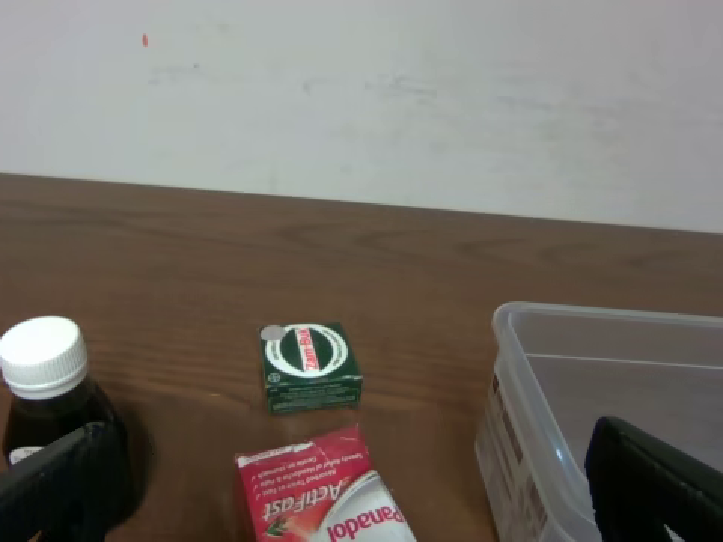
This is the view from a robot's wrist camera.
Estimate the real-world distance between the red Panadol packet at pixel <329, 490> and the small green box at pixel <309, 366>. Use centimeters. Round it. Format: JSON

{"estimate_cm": 10}

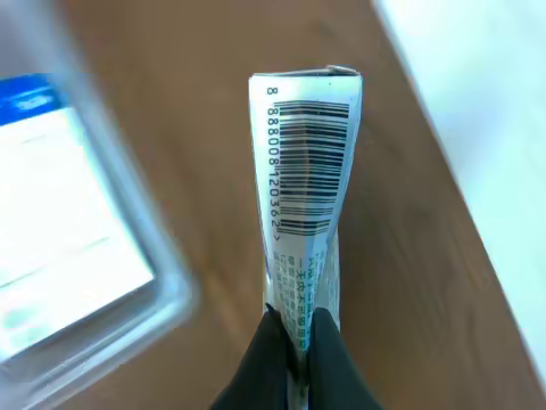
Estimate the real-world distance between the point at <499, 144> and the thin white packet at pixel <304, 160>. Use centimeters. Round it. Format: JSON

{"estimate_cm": 40}

